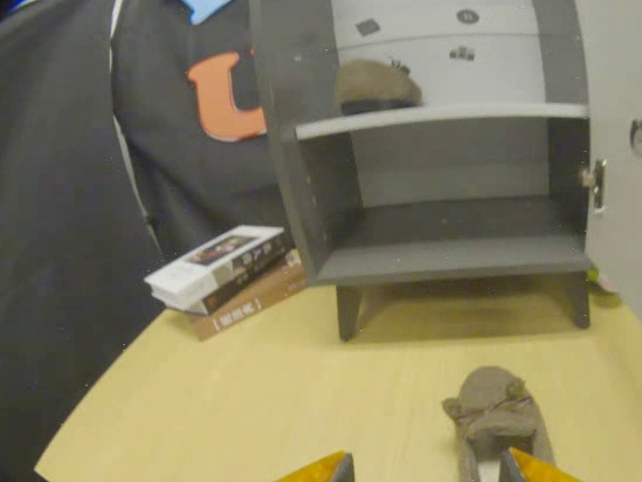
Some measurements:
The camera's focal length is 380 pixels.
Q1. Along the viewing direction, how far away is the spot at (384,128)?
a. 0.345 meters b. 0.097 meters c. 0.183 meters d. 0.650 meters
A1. d

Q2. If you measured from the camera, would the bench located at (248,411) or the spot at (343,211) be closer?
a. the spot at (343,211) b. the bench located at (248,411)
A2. b

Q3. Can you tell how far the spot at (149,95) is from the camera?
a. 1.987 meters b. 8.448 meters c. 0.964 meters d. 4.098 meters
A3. c

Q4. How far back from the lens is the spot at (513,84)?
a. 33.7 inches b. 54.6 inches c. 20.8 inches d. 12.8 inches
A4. c

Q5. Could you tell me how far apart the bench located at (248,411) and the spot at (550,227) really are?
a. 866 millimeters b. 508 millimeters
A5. b

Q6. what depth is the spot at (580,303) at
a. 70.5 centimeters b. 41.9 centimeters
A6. b

